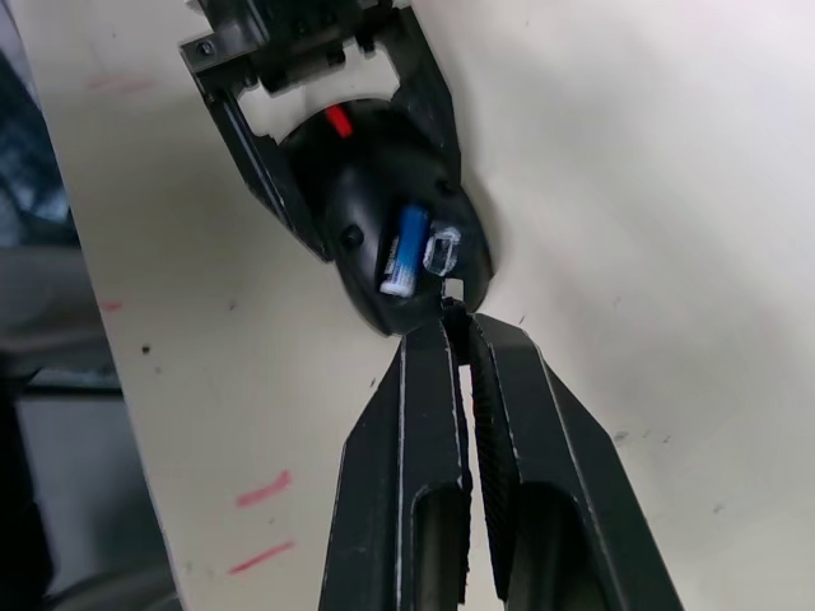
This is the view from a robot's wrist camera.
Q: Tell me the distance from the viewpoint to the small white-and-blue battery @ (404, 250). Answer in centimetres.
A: It's 18.1 centimetres away.
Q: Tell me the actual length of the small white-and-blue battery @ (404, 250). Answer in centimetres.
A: Around 3.4 centimetres long.
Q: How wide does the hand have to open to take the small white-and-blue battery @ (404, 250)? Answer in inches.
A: Just about 0.4 inches.
